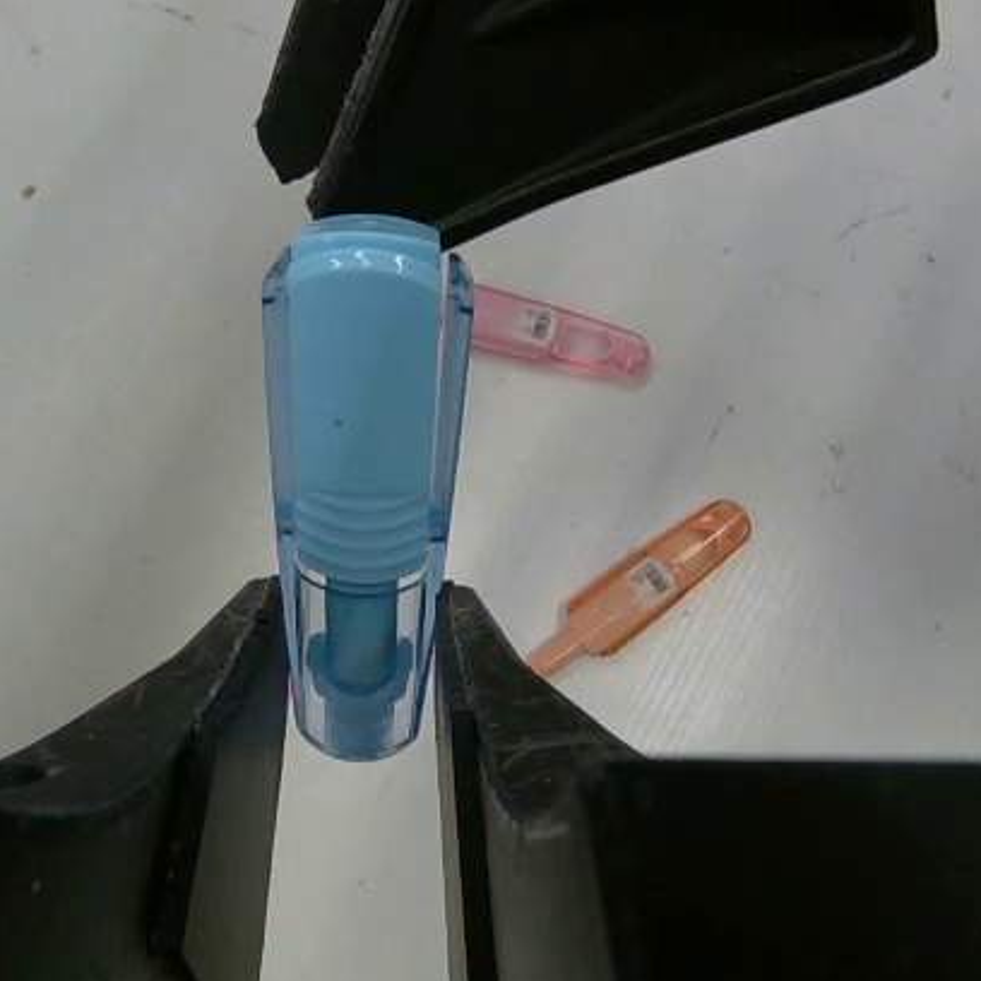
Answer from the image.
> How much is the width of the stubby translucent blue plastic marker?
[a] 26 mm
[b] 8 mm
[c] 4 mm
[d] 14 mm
[a] 26 mm
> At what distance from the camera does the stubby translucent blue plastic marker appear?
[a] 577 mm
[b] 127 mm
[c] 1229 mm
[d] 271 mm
[b] 127 mm
